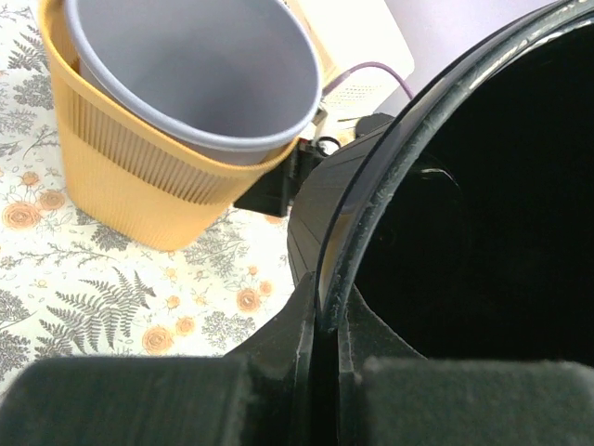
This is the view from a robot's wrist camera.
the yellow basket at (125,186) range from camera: 45.2 centimetres
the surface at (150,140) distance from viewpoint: 35.3 centimetres
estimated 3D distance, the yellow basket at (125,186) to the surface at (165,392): 45.7 centimetres
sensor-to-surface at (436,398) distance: 3.1 centimetres
